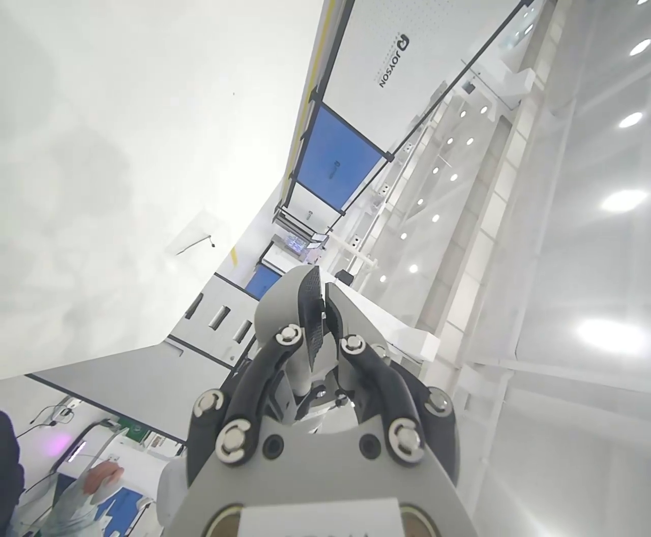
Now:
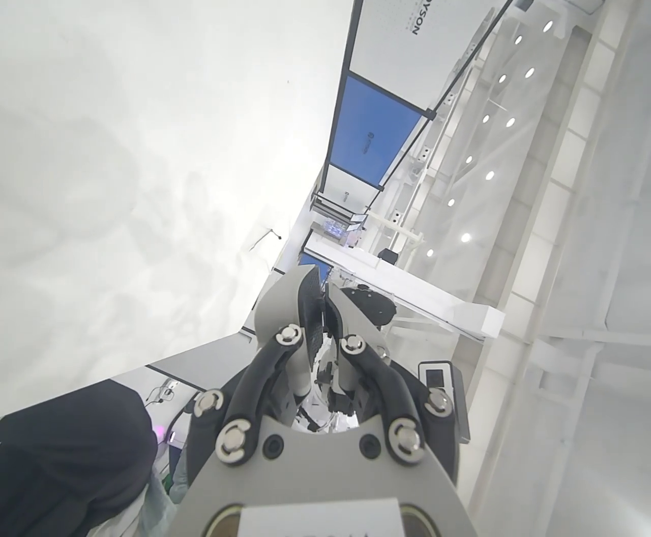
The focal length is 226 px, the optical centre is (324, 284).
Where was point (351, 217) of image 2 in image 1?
[312, 236]
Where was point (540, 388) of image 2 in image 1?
[465, 410]
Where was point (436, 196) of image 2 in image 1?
[391, 228]
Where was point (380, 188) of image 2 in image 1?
[342, 212]
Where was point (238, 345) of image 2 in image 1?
[165, 356]
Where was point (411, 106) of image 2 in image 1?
[373, 146]
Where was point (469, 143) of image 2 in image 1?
[421, 188]
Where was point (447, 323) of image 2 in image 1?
[392, 346]
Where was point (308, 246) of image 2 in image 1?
[267, 258]
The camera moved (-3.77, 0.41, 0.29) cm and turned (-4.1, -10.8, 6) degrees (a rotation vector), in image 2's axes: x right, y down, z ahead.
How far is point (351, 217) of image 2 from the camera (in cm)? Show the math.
In image 1: (312, 236)
Lens distortion: small
With the camera's turn undone = (312, 236) rotated by (4.1, 10.8, -6) degrees = (349, 218)
Parallax in x = 349 - 351 = -2 px, too small to triangulate
Depth by eye ≈ 420.5 cm
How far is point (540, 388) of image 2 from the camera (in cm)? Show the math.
In image 1: (465, 410)
Lens distortion: small
With the camera's turn undone = (465, 410) rotated by (4.1, 10.8, -6) degrees = (540, 388)
Parallax in x = 540 - 540 = 0 px, too small to triangulate
Depth by eye ≈ 413.2 cm
